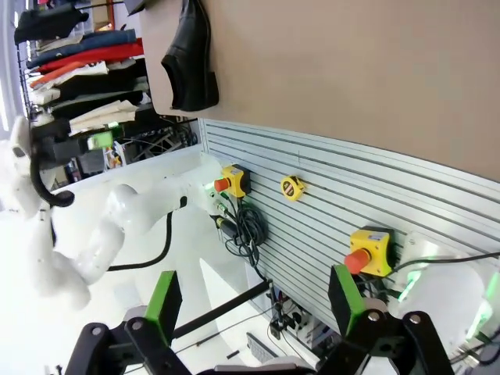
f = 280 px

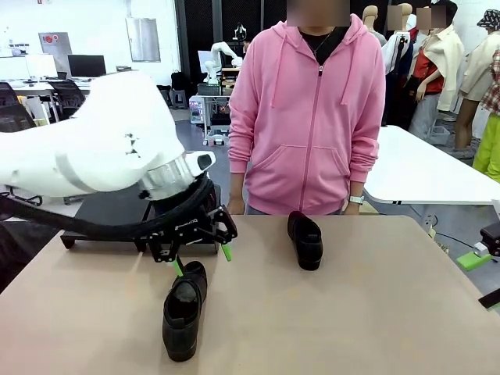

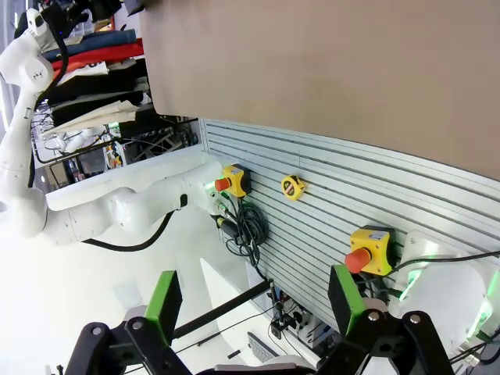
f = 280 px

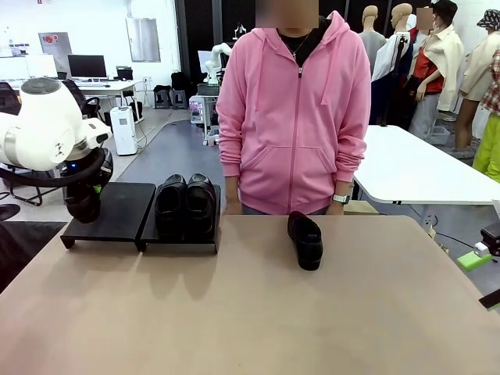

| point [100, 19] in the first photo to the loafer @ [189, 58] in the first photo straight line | 249.9 inches |
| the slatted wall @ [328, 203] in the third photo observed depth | 25.0 inches |
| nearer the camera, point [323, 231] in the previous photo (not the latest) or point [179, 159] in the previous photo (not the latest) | Point [323, 231] in the previous photo (not the latest) |
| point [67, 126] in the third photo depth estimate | 59.3 inches |
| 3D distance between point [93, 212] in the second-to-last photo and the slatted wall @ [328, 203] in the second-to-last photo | 25.7 inches |
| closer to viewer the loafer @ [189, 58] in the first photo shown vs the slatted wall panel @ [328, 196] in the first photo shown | The loafer |
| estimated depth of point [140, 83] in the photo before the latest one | 66.7 inches |
